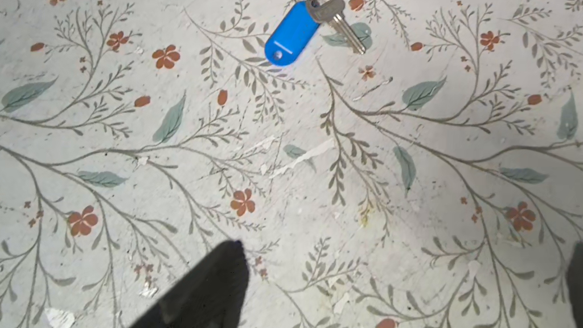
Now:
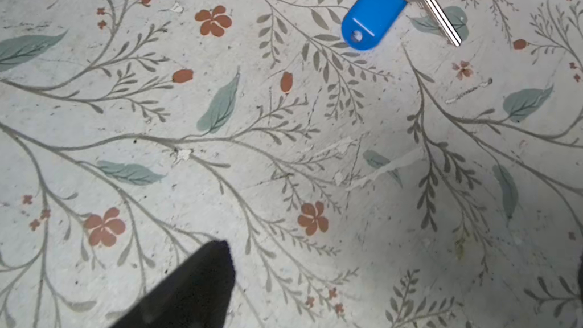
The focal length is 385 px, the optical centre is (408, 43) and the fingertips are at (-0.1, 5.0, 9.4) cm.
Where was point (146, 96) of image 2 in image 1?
[115, 119]
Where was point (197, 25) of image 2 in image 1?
[153, 62]
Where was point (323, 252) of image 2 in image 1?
[251, 228]
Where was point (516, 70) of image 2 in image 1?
[413, 68]
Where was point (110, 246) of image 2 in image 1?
[86, 235]
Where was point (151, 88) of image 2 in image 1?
[118, 113]
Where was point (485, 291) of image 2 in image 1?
[387, 251]
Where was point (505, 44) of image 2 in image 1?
[404, 48]
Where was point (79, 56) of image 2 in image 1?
[66, 95]
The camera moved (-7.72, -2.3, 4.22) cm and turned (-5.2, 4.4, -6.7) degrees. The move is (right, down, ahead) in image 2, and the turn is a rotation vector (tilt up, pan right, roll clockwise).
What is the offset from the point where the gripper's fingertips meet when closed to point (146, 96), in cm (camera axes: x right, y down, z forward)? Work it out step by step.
In image 1: (115, 119)
Lens distortion: small
Corrected for the turn = (115, 119) rotated by (5.2, -4.4, 6.7) degrees = (63, 49)
Shift in x = 63 − 146 = -83 px
Pixels from centre = 63 − 408 = -345 px
Depth = (focal length × move right − pixels from centre × move ahead) ÷ shift = (385 × (-7.72) − (-345) × 4.22) ÷ (-83) = (-2972.2 − (-1455.9)) ÷ (-83) = -1516.3 ÷ (-83) = 18.3 cm
Right of the camera ≈ -12.5 cm
Down from the camera ≈ 2.3 cm
From the fingertips = (right, down, depth) − fingertips = (-12.5, 2.3, 18.3) − (-0.1, 5.0, 9.4) = (-12.4, -2.7, 8.9) cm
Between the fingers? no
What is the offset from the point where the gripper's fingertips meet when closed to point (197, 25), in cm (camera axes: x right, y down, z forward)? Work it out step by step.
In image 1: (153, 62)
Lens distortion: small
Corrected for the turn = (153, 62) rotated by (5.2, -4.4, 6.7) degrees = (109, -6)
Shift in x = 109 − 197 = -88 px
Pixels from centre = 109 − 408 = -299 px
Depth = (focal length × move right − pixels from centre × move ahead) ÷ shift = (385 × (-7.72) − (-299) × 4.22) ÷ (-88) = (-2972.2 − (-1261.78)) ÷ (-88) = -1710.42 ÷ (-88) = 19.4 cm
Right of the camera = (x − centre x) × depth ÷ focal length = (197 − 408) × 19.4 ÷ 385 = -10.6 cm
Down from the camera = (y − centre y) × depth ÷ focal length = (25 − 43) × 19.4 ÷ 385 = -0.9 cm
From the fingertips = (right, down, depth) − fingertips = (-10.6, -0.9, 19.4) − (-0.1, 5.0, 9.4) = (-10.5, -5.9, 10.0) cm
Between the fingers? no
